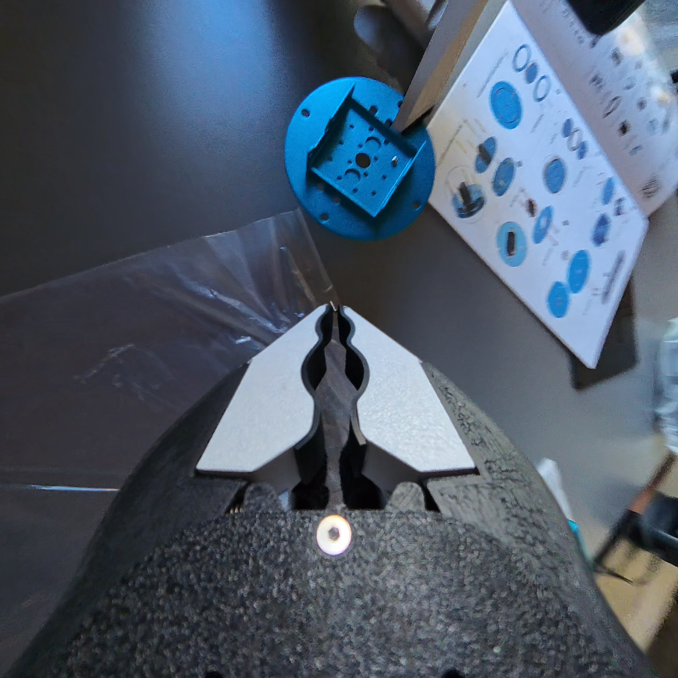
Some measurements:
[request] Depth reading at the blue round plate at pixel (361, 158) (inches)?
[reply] 5.8 inches
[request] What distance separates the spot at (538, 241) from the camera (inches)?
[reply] 10.5 inches
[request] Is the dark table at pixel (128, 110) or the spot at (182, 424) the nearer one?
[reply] the spot at (182, 424)
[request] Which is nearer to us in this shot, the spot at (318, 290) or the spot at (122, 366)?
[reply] the spot at (122, 366)
